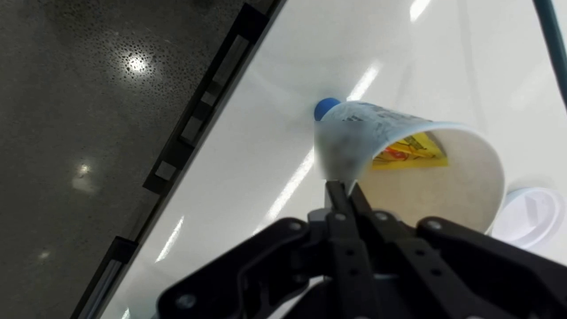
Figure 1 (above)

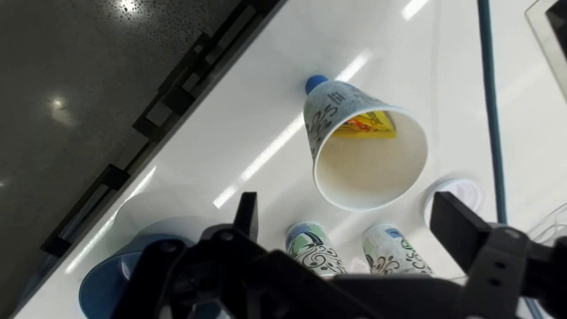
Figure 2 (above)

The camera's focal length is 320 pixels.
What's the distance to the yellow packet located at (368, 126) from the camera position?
~11.2 inches.
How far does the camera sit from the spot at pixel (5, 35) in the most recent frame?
~40.8 inches.
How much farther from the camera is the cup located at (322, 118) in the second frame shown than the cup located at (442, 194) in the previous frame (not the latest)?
1.8 inches.
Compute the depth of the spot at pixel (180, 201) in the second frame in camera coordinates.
~17.0 inches.
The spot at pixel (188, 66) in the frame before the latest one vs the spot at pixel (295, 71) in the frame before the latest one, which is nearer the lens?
The spot at pixel (295, 71) in the frame before the latest one.
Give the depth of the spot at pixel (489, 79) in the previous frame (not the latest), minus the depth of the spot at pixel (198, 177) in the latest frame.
-3.9 inches.
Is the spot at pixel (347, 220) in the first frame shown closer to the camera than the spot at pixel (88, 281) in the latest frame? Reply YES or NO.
YES.
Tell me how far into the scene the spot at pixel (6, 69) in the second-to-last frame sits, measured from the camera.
~39.4 inches.
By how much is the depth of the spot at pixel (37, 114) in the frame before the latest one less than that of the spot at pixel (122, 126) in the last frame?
6.7 inches.
